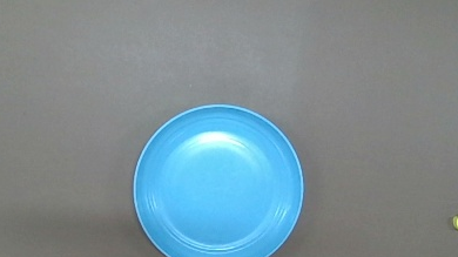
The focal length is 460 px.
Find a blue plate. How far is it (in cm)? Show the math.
Position in the image: (220, 186)
Endpoints: (134, 188), (302, 188)
Apparent size = 302 − 134 = 168 px
Physical size ≈ 19.6 cm
Distance = focal length × physical size ÷ apparent size = 460 × 19.6 ÷ 168 = 53.7 cm
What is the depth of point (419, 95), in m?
0.55
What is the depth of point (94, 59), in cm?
54.1
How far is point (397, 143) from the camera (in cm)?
55.5
